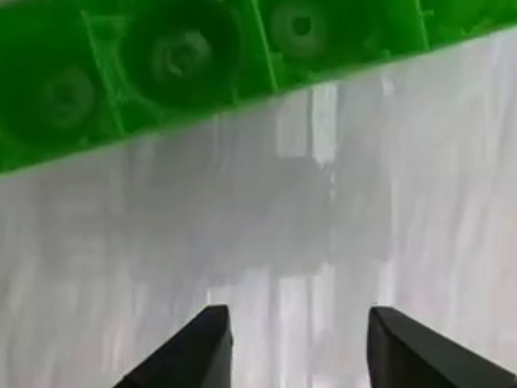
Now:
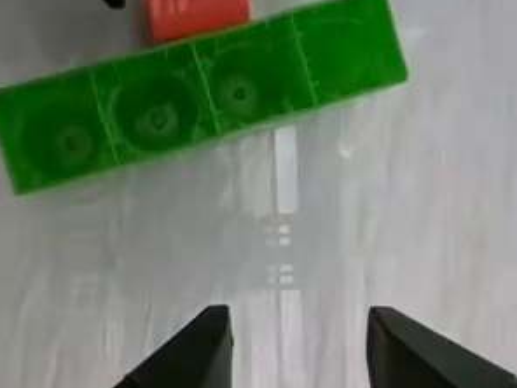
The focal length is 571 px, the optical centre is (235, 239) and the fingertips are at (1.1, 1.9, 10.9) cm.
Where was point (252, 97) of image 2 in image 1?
[319, 32]
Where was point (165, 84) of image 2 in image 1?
[194, 6]
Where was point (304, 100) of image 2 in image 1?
[405, 40]
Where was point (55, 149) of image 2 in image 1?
[39, 102]
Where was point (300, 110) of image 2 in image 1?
[398, 56]
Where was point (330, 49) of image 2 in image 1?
out of view
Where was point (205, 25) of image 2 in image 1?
out of view
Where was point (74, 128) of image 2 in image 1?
[67, 71]
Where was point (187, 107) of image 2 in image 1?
[226, 42]
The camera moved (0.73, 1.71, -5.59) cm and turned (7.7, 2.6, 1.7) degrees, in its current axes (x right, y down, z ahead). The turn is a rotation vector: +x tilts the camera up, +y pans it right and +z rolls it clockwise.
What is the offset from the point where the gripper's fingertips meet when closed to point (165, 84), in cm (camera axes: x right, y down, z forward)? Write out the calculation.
Same point in image 1: (194, 6)
Lens distortion: small
Without the rotation = (194, 6) rotated by (-7.7, -2.6, -1.7) degrees = (165, 92)
Disparity in y = 92 - 84 = 8 px, too small to triangulate
Depth by eye ≈ 17.4 cm
Right of the camera = (x - centre x) * depth / focal length = (165 - 235) * 17.4 / 571 = -2.1 cm
Down from the camera = (y - centre y) * depth / focal length = (84 - 239) * 17.4 / 571 = -4.7 cm
Offset = (right, down, depth) - fingertips = (-2.1, -4.7, 17.4) - (1.1, 1.9, 10.9) = (-3.2, -6.6, 6.5) cm
If I closed now, would that point be between the fingertips? no
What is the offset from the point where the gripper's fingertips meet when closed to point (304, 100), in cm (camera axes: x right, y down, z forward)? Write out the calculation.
Same point in image 1: (405, 40)
Lens distortion: small
Without the rotation = (405, 40) rotated by (-7.7, -2.6, -1.7) degrees = (367, 120)
Disparity in x = 367 - 304 = 63 px
Pixels from centre = 367 - 235 = 132 px
Depth = (focal length * move right - pixels from centre * move ahead) / disparity = (571 * 0.73 - 132 * (-5.59)) / 63 = (416.83 - (-737.88)) / 63 = 1154.71 / 63 = 18.3 cm
Right of the camera = (x - centre x) * depth / focal length = (304 - 235) * 18.3 / 571 = 2.2 cm
Down from the camera = (y - centre y) * depth / focal length = (100 - 239) * 18.3 / 571 = -4.5 cm
Offset = (right, down, depth) - fingertips = (2.2, -4.5, 18.3) - (1.1, 1.9, 10.9) = (1.1, -6.4, 7.4) cm
If I closed now, would that point be between the fingertips? no
